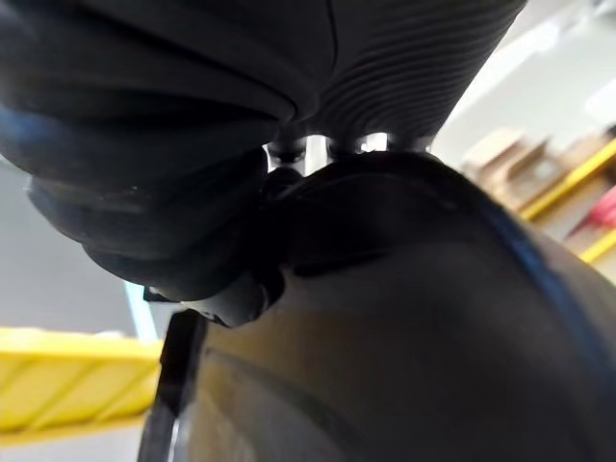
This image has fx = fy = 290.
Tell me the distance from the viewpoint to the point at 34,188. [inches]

2.3 in

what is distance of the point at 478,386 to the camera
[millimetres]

70 mm

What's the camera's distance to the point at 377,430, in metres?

0.077 m

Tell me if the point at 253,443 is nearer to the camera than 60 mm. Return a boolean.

false

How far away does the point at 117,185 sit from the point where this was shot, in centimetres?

5.0 cm

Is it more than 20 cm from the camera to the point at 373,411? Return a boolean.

false

